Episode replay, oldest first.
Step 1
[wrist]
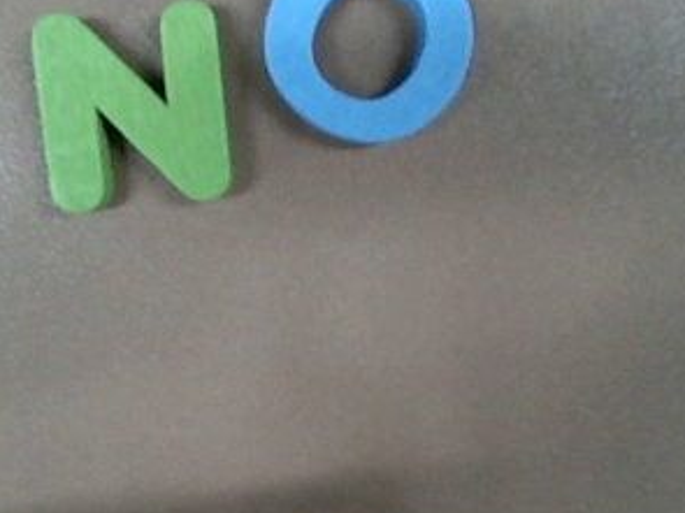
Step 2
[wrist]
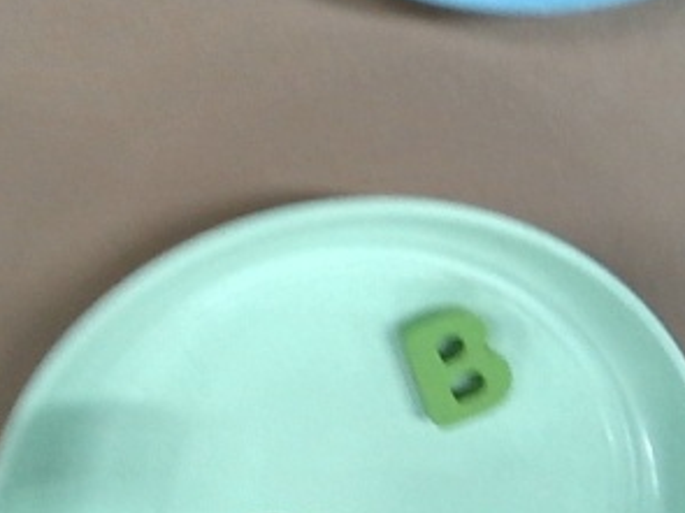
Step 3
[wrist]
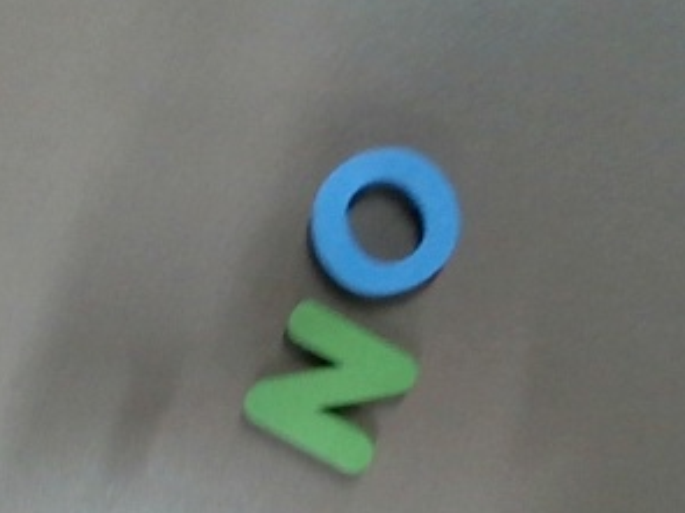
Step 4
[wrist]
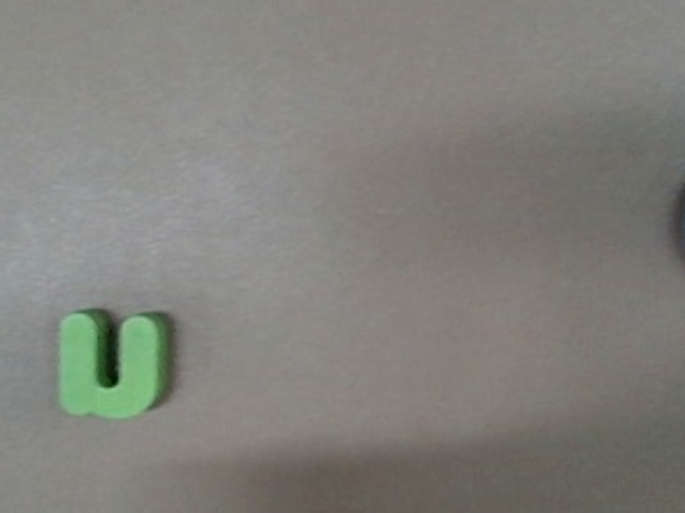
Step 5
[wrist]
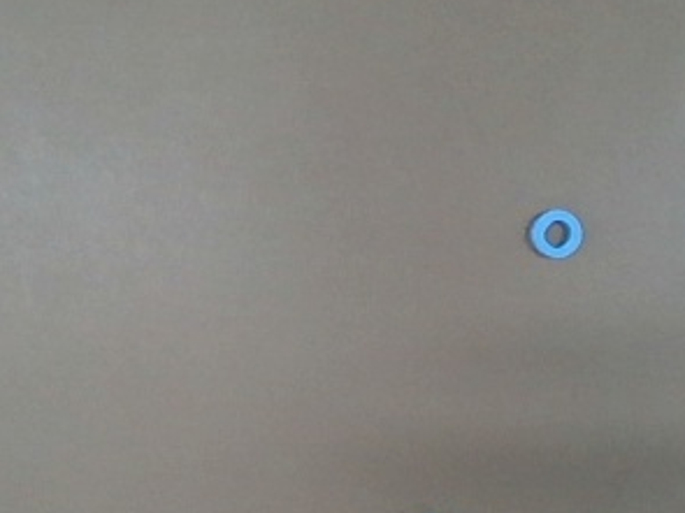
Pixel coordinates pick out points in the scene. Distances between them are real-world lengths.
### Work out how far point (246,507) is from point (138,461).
Around 8.2 centimetres.

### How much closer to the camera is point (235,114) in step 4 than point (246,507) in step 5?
40.7 centimetres.

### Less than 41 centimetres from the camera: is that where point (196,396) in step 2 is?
Yes.

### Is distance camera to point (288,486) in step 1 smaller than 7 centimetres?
No.

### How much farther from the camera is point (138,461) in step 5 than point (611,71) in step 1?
45.6 centimetres.

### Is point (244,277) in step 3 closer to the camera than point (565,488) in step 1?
No.

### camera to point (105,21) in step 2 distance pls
Around 21.6 centimetres.

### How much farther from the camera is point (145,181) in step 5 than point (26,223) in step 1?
46.0 centimetres.

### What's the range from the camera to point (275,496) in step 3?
Around 20.8 centimetres.

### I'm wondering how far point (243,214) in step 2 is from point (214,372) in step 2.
Around 4.1 centimetres.

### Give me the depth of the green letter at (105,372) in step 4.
Around 20.8 centimetres.

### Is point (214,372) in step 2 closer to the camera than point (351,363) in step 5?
Yes.

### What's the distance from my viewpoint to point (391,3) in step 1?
Around 14.9 centimetres.

